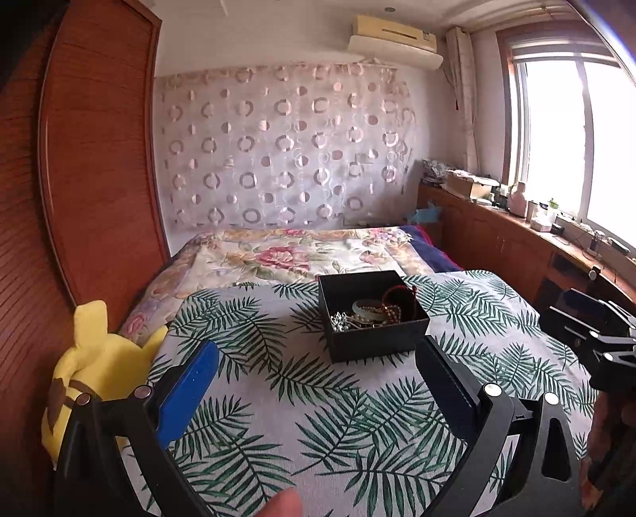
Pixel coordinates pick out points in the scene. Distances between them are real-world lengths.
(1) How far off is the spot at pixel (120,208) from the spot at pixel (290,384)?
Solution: Looks like 100.7 centimeters.
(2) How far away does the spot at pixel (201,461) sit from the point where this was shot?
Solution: Its depth is about 17.0 centimeters.
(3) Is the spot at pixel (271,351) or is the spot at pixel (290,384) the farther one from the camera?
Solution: The spot at pixel (271,351) sits farther back.
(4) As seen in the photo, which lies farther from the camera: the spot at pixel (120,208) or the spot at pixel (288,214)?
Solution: The more distant is the spot at pixel (288,214).
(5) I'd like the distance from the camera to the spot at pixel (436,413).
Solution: About 22.0 centimeters.
